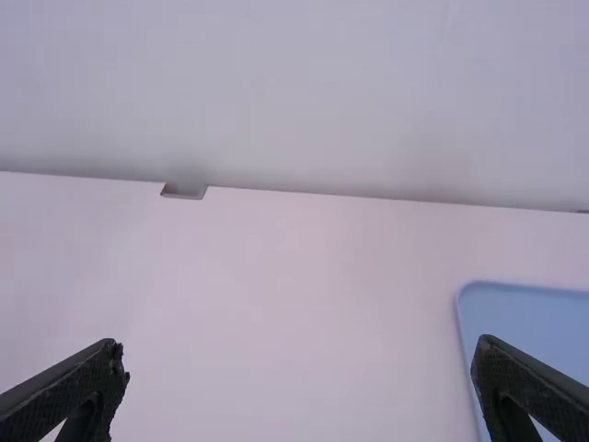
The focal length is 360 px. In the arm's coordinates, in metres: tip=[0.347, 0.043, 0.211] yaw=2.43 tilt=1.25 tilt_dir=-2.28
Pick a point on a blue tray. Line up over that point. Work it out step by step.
Blue tray: pixel (543, 321)
Spot straight below the gripper: below the picture
Gap right in the picture ≈ 0.250 m
Gap up in the picture ≈ 0.150 m
Picture right, in the arm's axes = (cos(yaw), sin(yaw)) = (cos(2.43), sin(2.43)) = (-0.757, 0.653)
Picture up, in the arm's axes = (-sin(yaw), cos(yaw)) = (-0.653, -0.757)
Move = gap right · picture right + gap up · picture up = 0.250 · (-0.757, 0.653) + 0.150 · (-0.653, -0.757) = (-0.287, 0.050) m
Goal = tip + move = (0.347, 0.043) + (-0.287, 0.050) = (0.060, 0.093) m
Distance to move = √((-0.287)² + 0.050²) = 0.291 m
Lined up already (within 0.02 m)? 0.291 ≥ 0.02, so no
